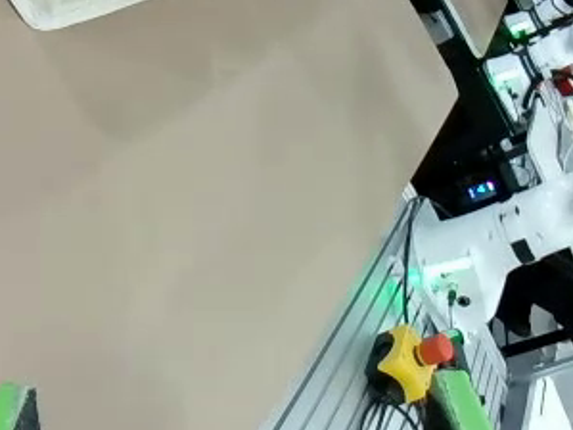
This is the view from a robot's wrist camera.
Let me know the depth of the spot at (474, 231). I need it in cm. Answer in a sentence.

It's about 110.4 cm away.

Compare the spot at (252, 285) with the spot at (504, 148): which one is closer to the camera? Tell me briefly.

Looks like the spot at (252, 285).

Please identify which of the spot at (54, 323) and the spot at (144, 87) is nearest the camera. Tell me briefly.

the spot at (54, 323)

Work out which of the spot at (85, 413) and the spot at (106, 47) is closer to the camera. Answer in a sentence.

It's the spot at (85, 413).

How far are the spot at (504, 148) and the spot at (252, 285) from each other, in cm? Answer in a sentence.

It comes to 180.4 cm.

